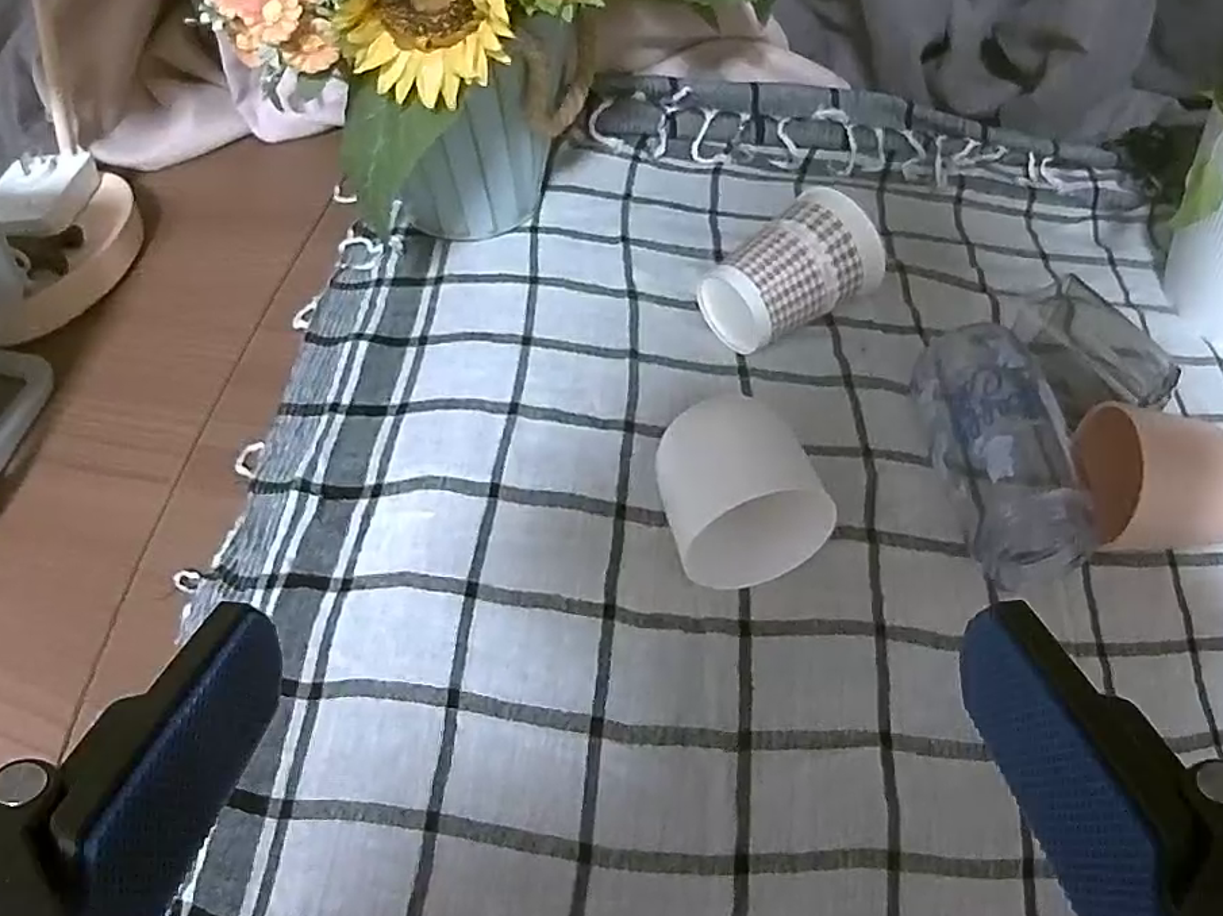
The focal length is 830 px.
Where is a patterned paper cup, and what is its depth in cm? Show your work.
Position in the image: (820, 251)
Endpoints: (704, 315), (872, 222)
Span in the image = √((872 − 704)² + (315 − 222)²) = 192 px
Real span ≈ 11.0 cm
Depth = focal length × real span ÷ span in the image = 830 × 11.0 ÷ 192 = 47.6 cm
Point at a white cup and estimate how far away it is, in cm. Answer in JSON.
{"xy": [746, 501], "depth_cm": 31.7}
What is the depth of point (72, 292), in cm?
46.7
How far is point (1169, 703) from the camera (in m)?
0.31
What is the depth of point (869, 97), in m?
0.60
